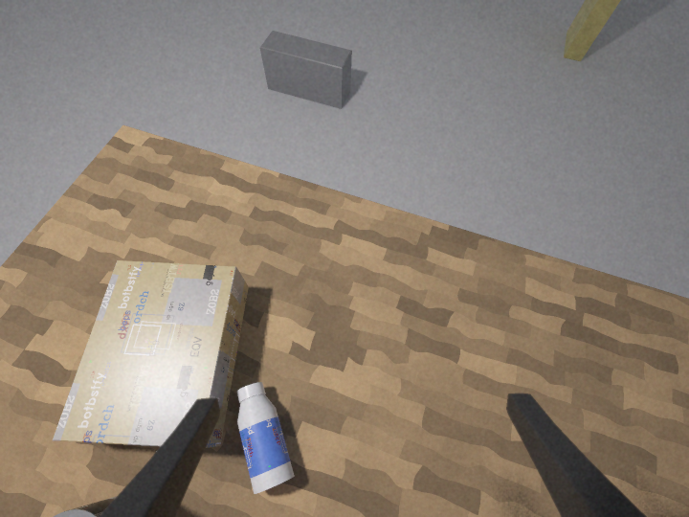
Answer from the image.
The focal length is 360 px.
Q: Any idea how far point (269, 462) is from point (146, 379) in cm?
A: 15 cm.
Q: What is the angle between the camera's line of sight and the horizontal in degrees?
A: 64 deg.
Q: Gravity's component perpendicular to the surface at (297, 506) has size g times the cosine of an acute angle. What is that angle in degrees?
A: 0 deg.
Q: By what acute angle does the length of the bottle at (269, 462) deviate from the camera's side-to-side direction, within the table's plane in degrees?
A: 69 deg.
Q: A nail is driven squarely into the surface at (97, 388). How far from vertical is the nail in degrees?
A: 0 deg.
